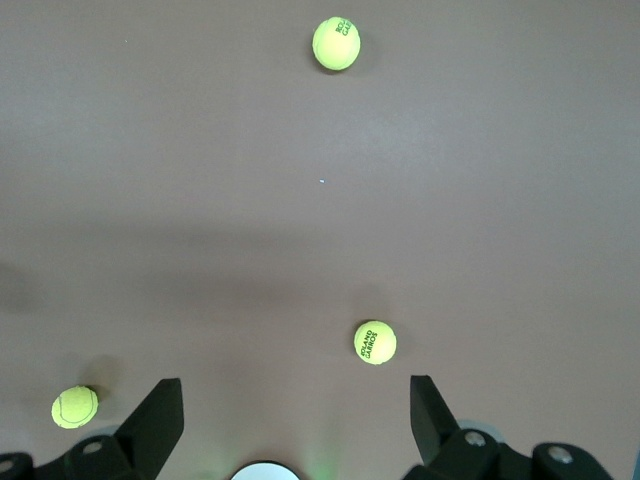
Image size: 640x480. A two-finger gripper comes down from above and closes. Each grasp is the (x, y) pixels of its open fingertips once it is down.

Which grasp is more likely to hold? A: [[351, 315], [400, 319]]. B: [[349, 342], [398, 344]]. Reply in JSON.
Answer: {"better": "B", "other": "slips"}

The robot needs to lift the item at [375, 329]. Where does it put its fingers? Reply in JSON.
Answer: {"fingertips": [[349, 347], [399, 332]]}

